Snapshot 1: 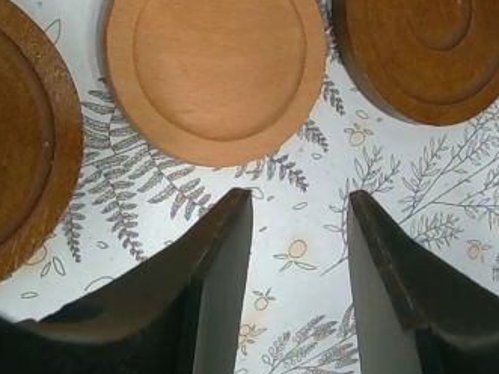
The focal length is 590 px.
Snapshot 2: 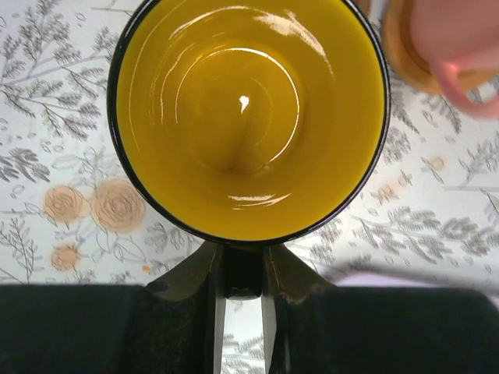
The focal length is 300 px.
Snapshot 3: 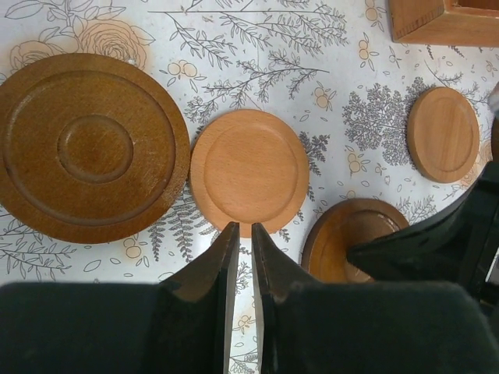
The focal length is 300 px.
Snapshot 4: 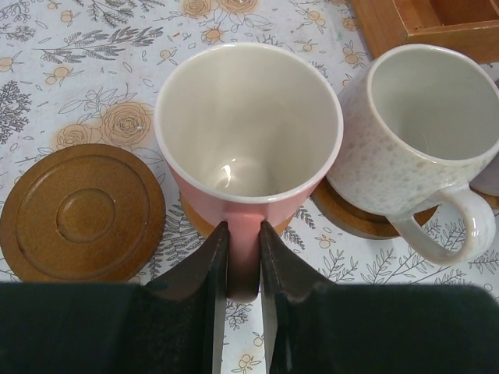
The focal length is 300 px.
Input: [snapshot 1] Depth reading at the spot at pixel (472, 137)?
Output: 29 cm from the camera.
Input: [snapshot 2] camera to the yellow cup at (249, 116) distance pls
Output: Maybe 12 cm.
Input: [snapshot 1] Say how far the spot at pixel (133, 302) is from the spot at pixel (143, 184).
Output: Estimated: 15 cm.
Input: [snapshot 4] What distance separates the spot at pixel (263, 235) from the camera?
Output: About 12 cm.
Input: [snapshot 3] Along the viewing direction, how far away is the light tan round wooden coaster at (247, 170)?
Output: Looks like 21 cm.
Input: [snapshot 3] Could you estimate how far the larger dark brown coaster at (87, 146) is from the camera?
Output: About 17 cm from the camera.
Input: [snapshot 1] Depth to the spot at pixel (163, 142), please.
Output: 22 cm, roughly.
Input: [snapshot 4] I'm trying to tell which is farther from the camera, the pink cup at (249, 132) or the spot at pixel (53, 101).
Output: The spot at pixel (53, 101) is the more distant one.
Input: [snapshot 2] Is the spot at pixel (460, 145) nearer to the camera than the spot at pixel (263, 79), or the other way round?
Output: The spot at pixel (263, 79) is closer.
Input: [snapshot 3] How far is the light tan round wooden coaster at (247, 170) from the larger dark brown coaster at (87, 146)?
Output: Just about 10 cm.
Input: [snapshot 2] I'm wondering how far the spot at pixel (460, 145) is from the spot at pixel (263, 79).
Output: Estimated: 17 cm.
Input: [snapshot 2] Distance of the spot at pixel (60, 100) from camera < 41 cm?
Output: Yes.
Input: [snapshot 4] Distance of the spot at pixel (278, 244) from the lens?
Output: About 11 cm.
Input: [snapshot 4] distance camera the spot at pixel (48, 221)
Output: The camera is 21 cm from the spot at pixel (48, 221).
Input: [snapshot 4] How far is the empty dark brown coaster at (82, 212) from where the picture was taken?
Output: Somewhere near 21 cm.
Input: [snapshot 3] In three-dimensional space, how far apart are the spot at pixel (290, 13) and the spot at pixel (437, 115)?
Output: 16 cm
